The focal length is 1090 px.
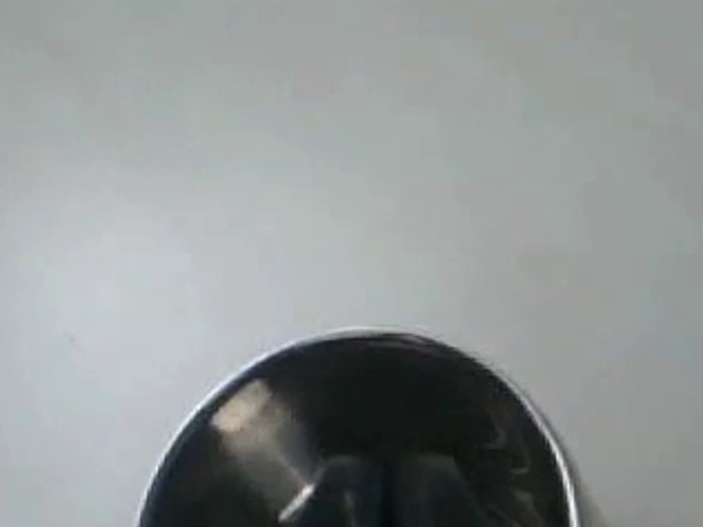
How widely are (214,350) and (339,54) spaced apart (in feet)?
0.32

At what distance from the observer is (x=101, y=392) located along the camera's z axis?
278 mm

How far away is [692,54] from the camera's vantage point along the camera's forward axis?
0.28 metres

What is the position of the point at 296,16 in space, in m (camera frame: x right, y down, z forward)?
(-0.016, -0.074, 0.330)

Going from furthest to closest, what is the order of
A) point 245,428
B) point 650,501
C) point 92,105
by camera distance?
1. point 92,105
2. point 650,501
3. point 245,428

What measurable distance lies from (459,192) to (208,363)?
0.253ft

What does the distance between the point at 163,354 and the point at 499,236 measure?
0.09 metres

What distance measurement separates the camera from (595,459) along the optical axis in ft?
0.78

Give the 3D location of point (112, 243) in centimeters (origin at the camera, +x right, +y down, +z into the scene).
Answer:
(-6.5, -0.6, 30.2)

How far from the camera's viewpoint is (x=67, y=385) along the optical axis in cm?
28.2

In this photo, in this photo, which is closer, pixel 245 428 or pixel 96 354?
pixel 245 428

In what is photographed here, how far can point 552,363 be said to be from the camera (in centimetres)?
25.1

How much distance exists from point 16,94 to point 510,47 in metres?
0.15

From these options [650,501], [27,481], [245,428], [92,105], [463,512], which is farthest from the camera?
[92,105]

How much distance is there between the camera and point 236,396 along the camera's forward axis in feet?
0.62

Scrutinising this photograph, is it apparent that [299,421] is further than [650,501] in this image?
No

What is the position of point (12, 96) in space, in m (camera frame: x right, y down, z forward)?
(-0.104, -0.052, 0.344)

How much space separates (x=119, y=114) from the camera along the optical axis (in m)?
0.33

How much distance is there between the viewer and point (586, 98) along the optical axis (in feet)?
0.94

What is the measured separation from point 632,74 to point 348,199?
82mm

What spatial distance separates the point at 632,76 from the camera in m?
0.29

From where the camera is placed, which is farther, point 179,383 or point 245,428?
point 179,383

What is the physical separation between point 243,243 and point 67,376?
0.06 meters
